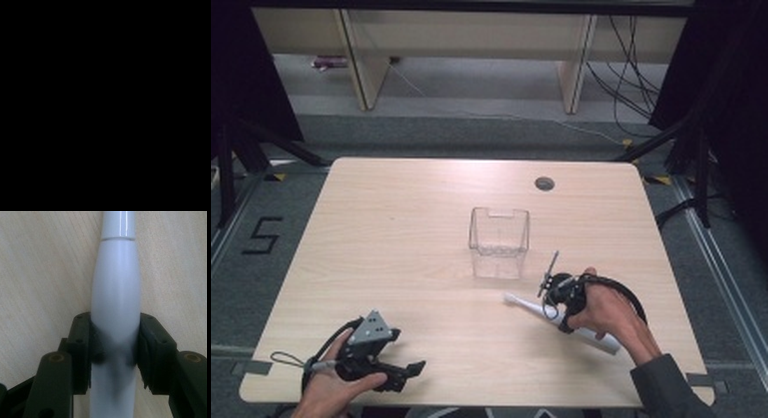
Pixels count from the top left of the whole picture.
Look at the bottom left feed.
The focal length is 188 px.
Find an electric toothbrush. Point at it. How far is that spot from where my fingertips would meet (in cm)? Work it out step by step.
Where the fingertips would meet: pixel (110, 328), depth ≈ 11.2 cm
Electric toothbrush: pixel (116, 297), depth ≈ 7.8 cm
Forward = object depth − fingertip depth = 7.8 − 11.2 = -3.4 cm
Right of the fingertips ≈ 0.0 cm
Down from the fingertips ≈ -1.5 cm
Straight-line distance = √(forward² + right² + down²) = √((-3.4)² + 0.0² + (-1.5)²) = 3.7 cm
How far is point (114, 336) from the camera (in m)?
0.082
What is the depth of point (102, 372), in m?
0.087
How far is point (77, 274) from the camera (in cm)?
10.2
